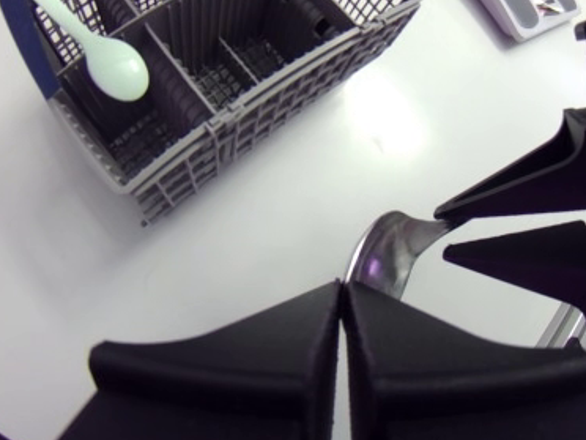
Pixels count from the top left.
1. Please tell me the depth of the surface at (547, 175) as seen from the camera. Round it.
11cm
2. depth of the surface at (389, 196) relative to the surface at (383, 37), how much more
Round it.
8cm
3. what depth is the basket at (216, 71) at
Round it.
25cm
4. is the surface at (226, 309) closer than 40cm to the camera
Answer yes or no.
yes
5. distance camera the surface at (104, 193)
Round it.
25cm
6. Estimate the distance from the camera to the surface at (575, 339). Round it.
28cm
